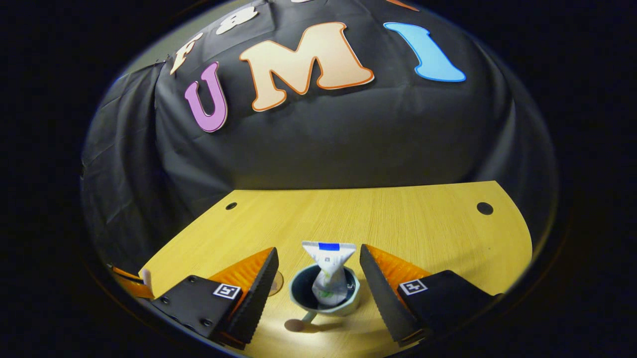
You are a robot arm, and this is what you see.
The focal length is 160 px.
<question>Give me the range from the camera to the toothpaste tube at <328, 272>. (Unit: millimeters)</question>
<answer>118 mm.</answer>
<question>What distance separates the toothpaste tube at <328, 272> from the surface at <404, 223> in millimeters?</question>
<answer>259 mm.</answer>
<question>Answer this for the image: the surface at <205, 229> closer to the camera than the surface at <382, 74>?</question>
<answer>No.</answer>
<question>how much further is the surface at <351, 192> than the surface at <404, 223> from the cam
(Unit: millimeters)</question>
<answer>171 mm.</answer>
<question>Between the surface at <442, 199> and the surface at <412, 209>, what's the distance in millimeters?</question>
<answer>102 mm.</answer>
<question>What distance separates the surface at <442, 199> from the camera in millimeters?</question>
<answer>330 mm.</answer>
<question>Give me the direct distance from the surface at <281, 74> to the surface at <382, 74>. (Unit: millimeters)</question>
<answer>288 mm.</answer>
<question>Determine the distance from the surface at <205, 229> to the surface at <351, 192>. (Unit: millimeters)</question>
<answer>495 mm.</answer>
